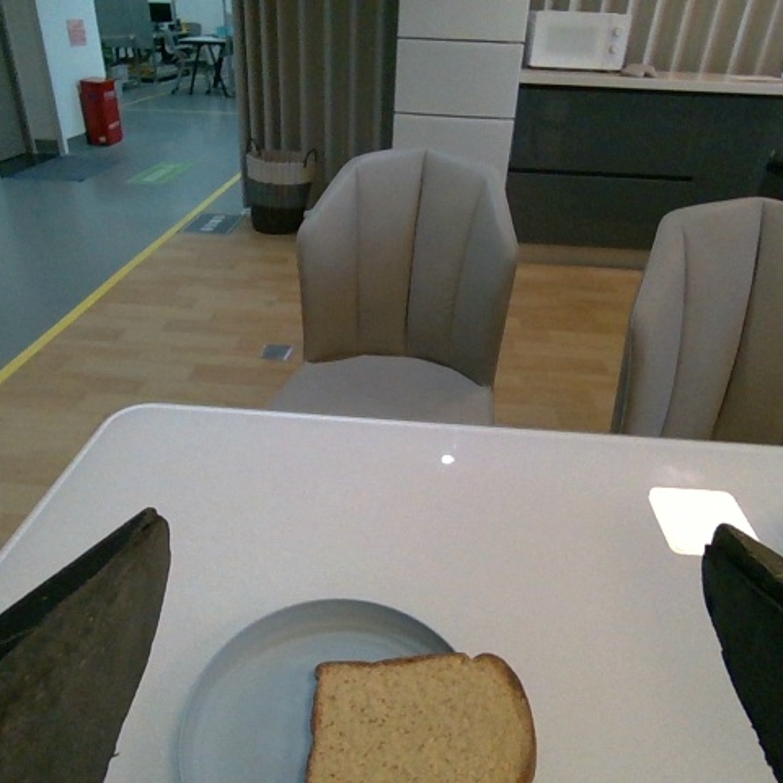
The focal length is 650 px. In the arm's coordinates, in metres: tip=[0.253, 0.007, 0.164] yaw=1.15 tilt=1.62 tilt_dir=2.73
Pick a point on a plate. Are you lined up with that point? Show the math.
Plate: pixel (247, 718)
Going straight down, the gripper lands: below the picture
Error right in the picture ≈ -0.087 m
Error up in the picture ≈ 0.217 m
Picture right, in the arm's axes = (cos(yaw), sin(yaw)) = (cos(1.15), sin(1.15)) = (0.408, 0.913)
Picture up, in the arm's axes = (-sin(yaw), cos(yaw)) = (-0.913, 0.408)
Move = error right × picture right + error up × picture up = -0.087 × (0.408, 0.913) + 0.217 × (-0.913, 0.408) = (-0.234, 0.009) m
Target = tip + move = (0.253, 0.007) + (-0.234, 0.009) = (0.019, 0.016) m
Length of the move = √((-0.234)² + 0.009²) = 0.234 m
Lined up (within 0.02 m)? 0.234 ≥ 0.02, so no
